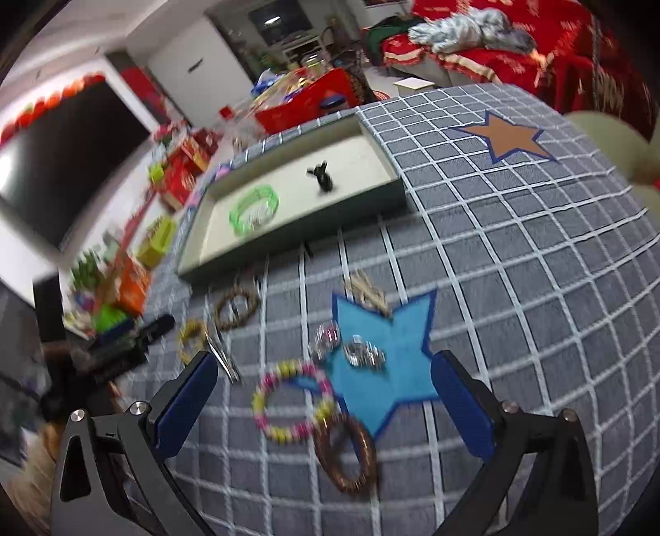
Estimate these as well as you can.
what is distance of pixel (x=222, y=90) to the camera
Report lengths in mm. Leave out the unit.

3351

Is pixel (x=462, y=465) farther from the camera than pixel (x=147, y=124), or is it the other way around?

pixel (x=147, y=124)

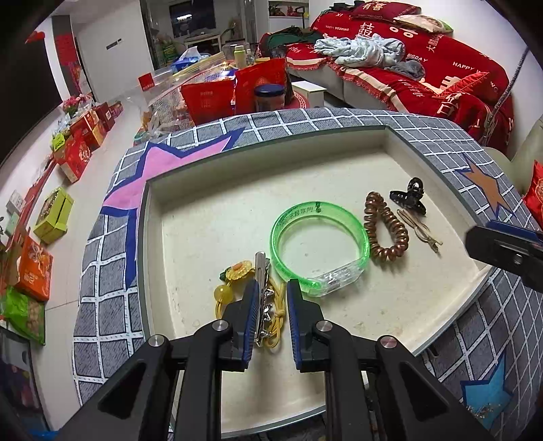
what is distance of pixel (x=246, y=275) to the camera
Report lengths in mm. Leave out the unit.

140

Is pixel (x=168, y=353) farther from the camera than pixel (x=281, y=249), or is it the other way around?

pixel (x=281, y=249)

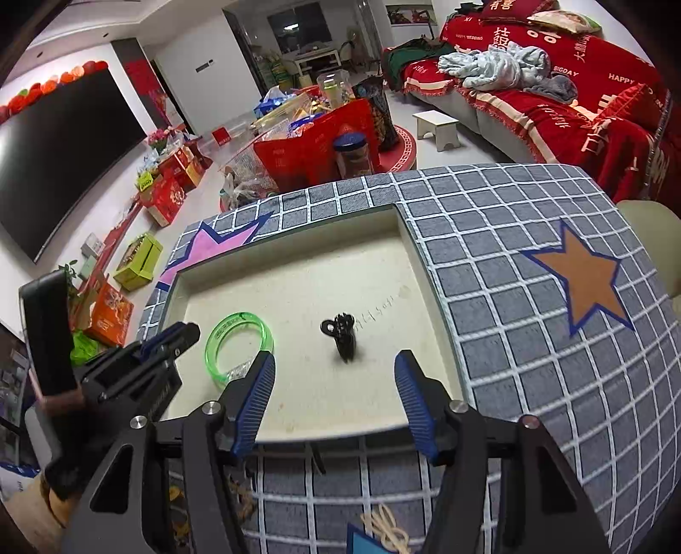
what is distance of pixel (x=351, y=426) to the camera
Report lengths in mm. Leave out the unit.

180

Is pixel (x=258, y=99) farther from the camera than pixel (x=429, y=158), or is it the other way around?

pixel (x=258, y=99)

